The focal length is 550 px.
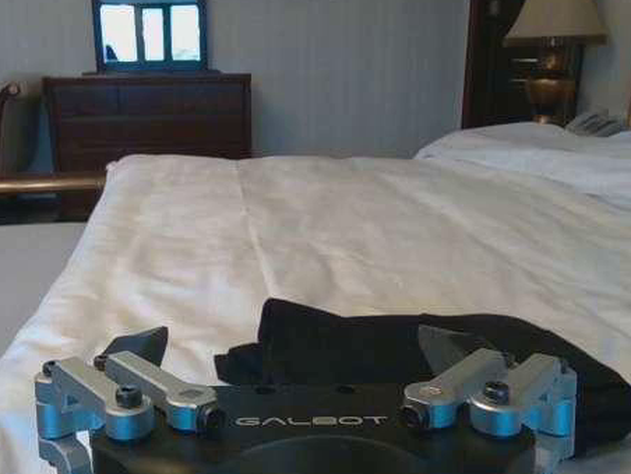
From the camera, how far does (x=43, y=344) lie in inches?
21.56

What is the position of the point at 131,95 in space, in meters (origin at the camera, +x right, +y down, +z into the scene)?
(-1.030, -0.792, 2.989)

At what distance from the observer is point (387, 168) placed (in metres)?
1.579

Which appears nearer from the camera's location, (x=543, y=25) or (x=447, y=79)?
(x=543, y=25)

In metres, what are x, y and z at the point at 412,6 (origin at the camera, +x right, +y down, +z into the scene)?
(0.651, -1.555, 3.718)

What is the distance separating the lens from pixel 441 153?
6.103ft

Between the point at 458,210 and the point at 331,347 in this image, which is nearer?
the point at 331,347

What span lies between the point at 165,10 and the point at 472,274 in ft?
10.341

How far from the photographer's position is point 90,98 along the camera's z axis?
9.641ft

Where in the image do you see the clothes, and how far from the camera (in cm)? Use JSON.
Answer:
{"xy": [374, 337], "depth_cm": 51.7}

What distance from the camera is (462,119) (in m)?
3.953

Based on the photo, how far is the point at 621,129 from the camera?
2.417 meters

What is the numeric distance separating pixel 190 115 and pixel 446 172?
194.8 centimetres

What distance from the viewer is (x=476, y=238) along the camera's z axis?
0.942 meters

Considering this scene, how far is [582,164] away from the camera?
129.9cm

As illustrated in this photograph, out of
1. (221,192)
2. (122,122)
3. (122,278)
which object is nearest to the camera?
(122,278)

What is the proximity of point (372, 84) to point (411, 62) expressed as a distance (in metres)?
0.313

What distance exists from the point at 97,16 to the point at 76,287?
10.078ft
